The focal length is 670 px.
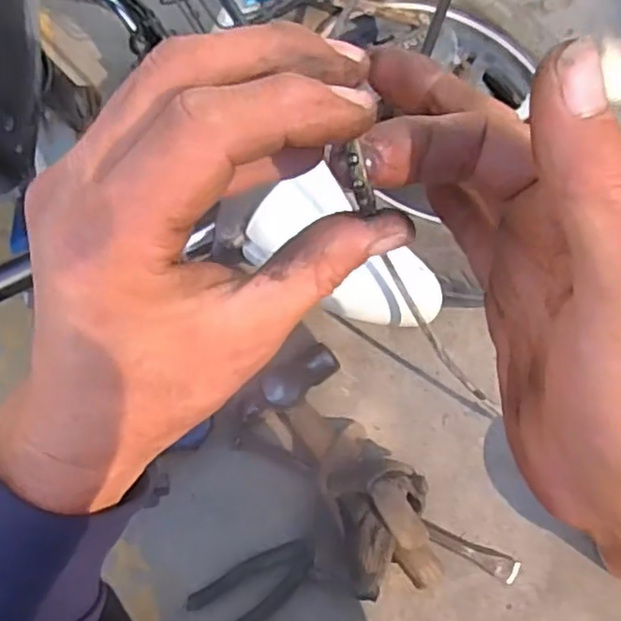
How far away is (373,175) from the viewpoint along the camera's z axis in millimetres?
190

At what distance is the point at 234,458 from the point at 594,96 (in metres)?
0.57

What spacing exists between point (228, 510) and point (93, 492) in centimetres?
47.2

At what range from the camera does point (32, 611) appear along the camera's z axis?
22.9cm

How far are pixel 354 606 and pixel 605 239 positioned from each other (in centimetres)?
57.7

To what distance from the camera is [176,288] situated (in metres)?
0.18

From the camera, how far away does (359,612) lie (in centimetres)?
63.5

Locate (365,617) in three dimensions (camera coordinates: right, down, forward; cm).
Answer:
(5.5, 30.3, 63.5)

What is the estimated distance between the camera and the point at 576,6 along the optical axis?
0.76 metres

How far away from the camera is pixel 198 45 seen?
0.563 feet

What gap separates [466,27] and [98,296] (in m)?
0.62

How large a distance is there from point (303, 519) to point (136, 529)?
16.6 centimetres

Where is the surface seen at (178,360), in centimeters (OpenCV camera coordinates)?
(-3.7, 1.5, 19.2)

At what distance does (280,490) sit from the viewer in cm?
66.9

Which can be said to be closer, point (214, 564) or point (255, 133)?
point (255, 133)

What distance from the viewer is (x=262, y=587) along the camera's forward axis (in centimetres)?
63.7

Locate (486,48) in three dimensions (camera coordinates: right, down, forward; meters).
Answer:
(0.177, -0.259, 0.682)

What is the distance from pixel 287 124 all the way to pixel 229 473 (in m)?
0.56

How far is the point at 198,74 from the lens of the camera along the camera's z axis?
0.17 meters
